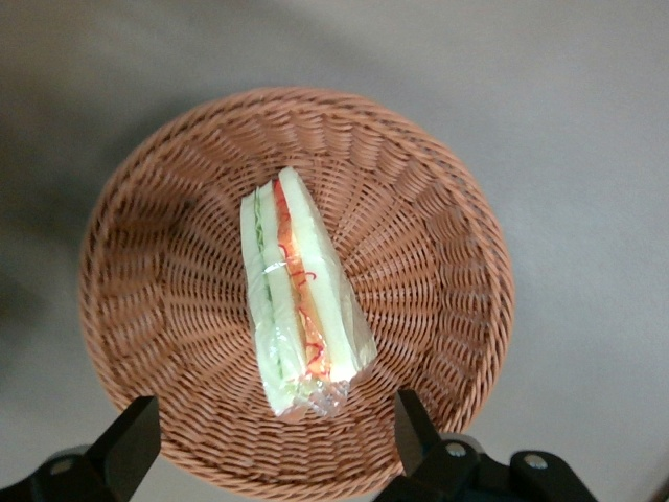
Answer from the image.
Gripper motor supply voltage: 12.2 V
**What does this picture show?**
A wrapped sandwich lies in a round brown wicker basket on a grey surface, with two black gripper fingers at the bottom edge.

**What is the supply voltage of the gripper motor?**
12.2 V

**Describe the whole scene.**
The camera looks down at a woven brown basket resting on a plain grey surface. Inside it is a sandwich in clear wrapping, with white bread and red, orange and green layers of filling. Two black gripper fingers reach in from the bottom of the view, and a soft shadow falls on the left.

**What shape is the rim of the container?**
The rim is round.

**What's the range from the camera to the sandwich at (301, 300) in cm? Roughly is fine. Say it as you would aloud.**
twenty-three centimetres

